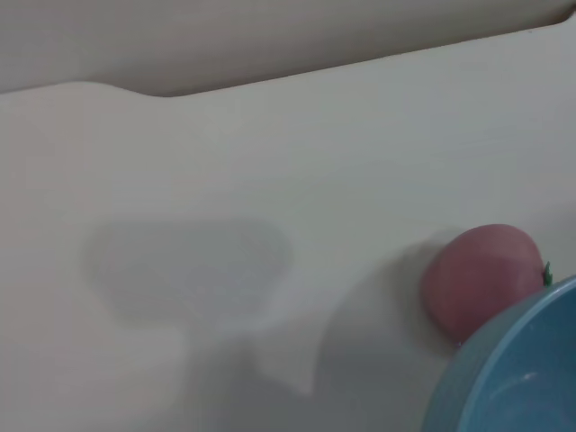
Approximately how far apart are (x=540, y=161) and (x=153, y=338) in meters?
0.260

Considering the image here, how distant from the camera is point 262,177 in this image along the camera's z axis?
0.313 metres

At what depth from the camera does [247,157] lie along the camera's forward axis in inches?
12.49

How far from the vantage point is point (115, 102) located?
0.321 m

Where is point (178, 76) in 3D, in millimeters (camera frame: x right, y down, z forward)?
(-66, -91, 352)

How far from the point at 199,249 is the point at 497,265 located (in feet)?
0.478

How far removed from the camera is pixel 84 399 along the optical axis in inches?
9.62

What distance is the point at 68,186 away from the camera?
29.1 centimetres

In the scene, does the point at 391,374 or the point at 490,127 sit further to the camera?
the point at 490,127

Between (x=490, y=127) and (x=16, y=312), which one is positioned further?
(x=490, y=127)

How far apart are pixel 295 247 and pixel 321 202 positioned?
0.107 ft

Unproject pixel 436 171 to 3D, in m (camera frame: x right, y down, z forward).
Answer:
(0.094, -0.029, 0.335)

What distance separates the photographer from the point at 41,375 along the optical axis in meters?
0.246

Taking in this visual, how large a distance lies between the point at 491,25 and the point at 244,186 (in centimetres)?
26.0

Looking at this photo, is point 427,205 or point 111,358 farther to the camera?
point 427,205

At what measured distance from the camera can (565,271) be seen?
1.042ft

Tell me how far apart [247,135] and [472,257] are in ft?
0.473

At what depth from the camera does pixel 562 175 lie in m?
0.350

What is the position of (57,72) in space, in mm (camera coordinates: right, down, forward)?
(-128, -83, 315)

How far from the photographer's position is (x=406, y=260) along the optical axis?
30.3 cm

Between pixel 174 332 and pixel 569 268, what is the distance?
22.5 cm
